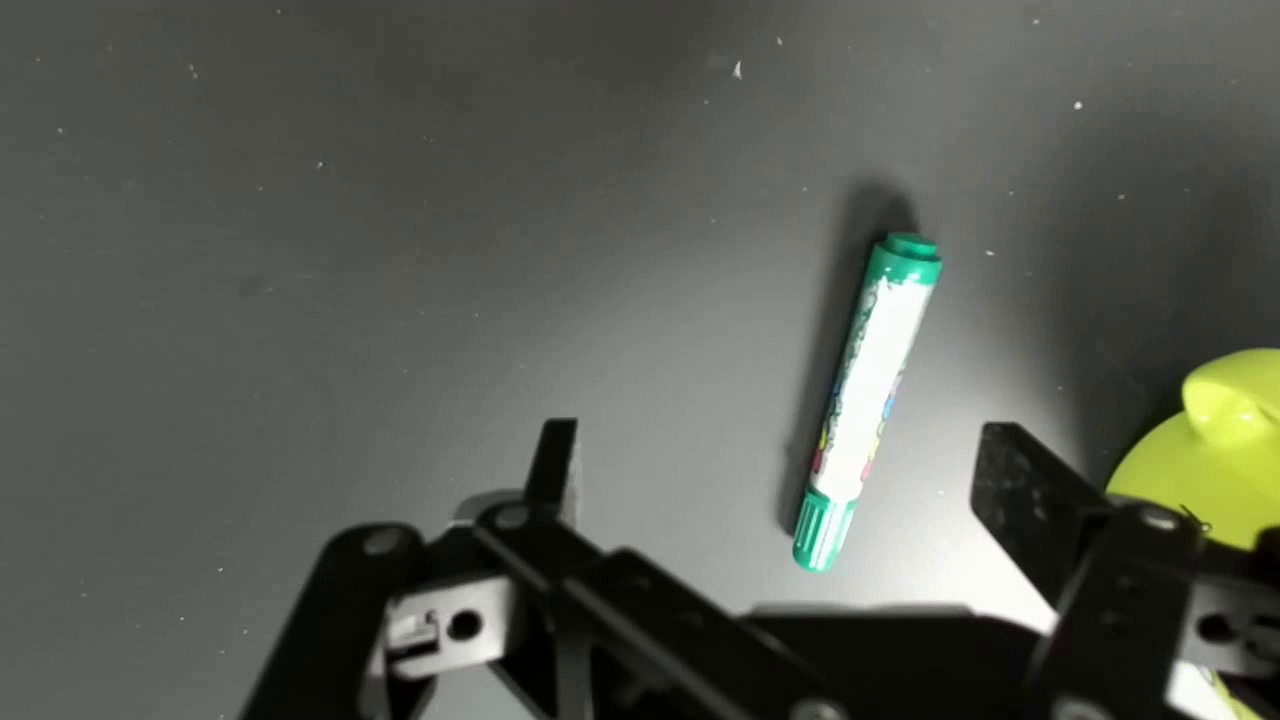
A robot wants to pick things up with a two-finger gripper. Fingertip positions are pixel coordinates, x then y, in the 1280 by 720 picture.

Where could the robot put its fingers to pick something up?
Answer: [[791, 397], [912, 417]]

